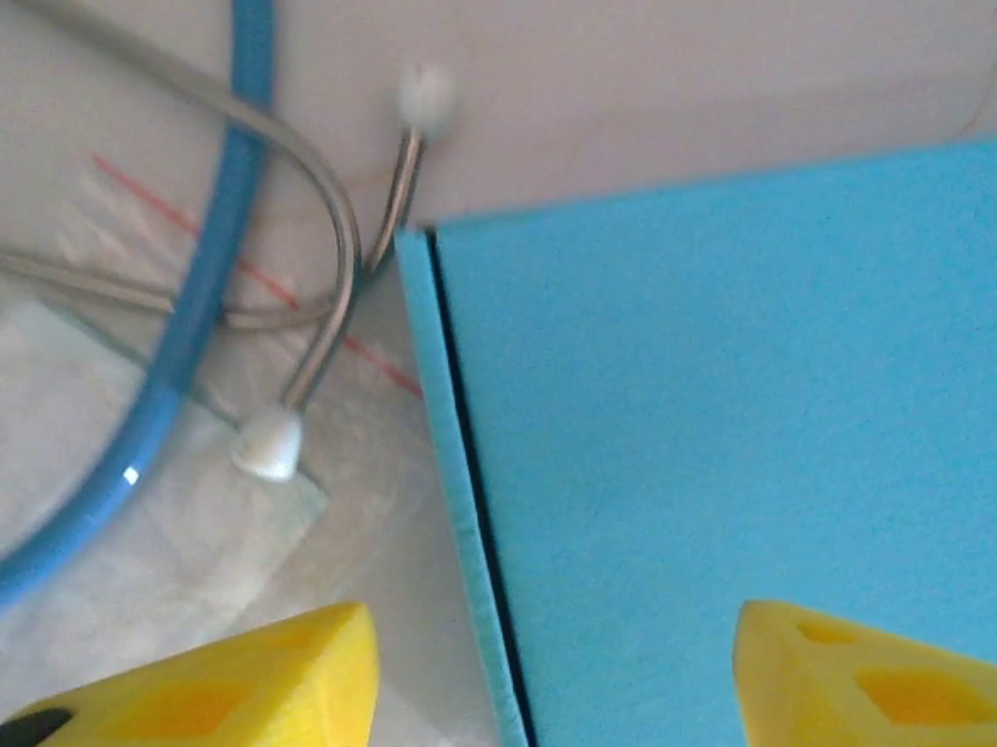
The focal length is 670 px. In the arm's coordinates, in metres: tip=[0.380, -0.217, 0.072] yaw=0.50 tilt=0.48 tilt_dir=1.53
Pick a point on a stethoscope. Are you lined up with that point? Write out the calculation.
Stethoscope: pixel (265, 449)
Going straight down, the gripper lands at: (490, 536)
Gap right in the image ≈ -0.043 m
Gap up in the image ≈ 0.024 m
Image right, in the arm's axes = (cos(yaw), sin(yaw)) = (cos(0.50), sin(0.50)) = (0.878, 0.479)
Image up, in the arm's axes = (-sin(yaw), cos(yaw)) = (-0.479, 0.878)
Move = gap right × image right + gap up × image up = -0.043 × (0.878, 0.479) + 0.024 × (-0.479, 0.878) = (-0.049, 0.000) m
Target = tip + move = (0.380, -0.217) + (-0.049, 0.000) = (0.331, -0.217) m
Distance to move = √((-0.049)² + 0.000²) = 0.049 m
Lined up (within 0.02 m)? 0.049 ≥ 0.02, so no
